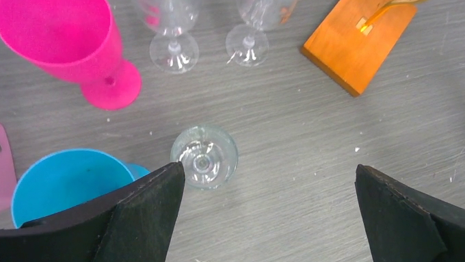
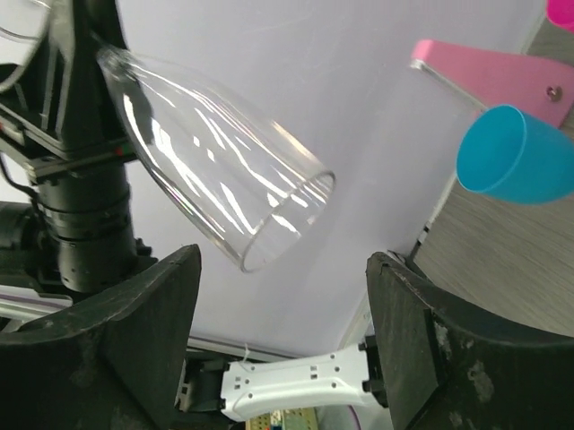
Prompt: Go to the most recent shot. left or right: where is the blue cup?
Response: right

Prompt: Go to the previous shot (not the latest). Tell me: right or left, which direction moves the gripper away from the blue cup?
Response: right

